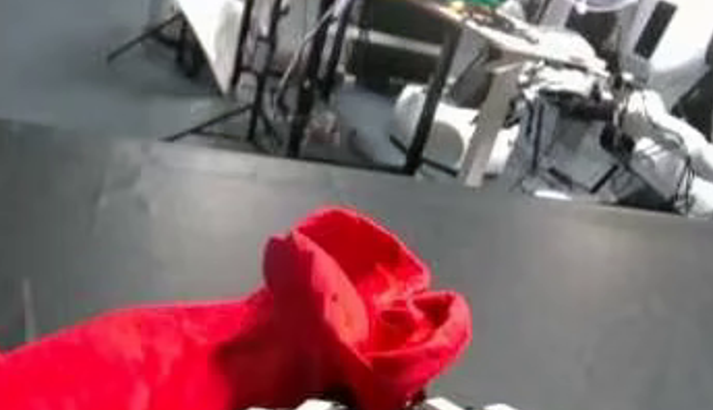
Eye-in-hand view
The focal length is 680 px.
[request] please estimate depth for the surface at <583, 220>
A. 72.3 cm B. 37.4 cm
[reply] A. 72.3 cm
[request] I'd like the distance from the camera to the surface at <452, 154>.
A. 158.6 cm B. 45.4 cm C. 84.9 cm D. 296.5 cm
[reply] D. 296.5 cm
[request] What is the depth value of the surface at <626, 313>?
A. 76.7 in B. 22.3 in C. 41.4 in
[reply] B. 22.3 in
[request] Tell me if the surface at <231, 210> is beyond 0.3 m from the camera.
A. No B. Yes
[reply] B. Yes
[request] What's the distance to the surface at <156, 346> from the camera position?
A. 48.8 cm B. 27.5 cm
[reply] B. 27.5 cm
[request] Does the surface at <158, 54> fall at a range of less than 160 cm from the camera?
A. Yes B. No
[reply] B. No
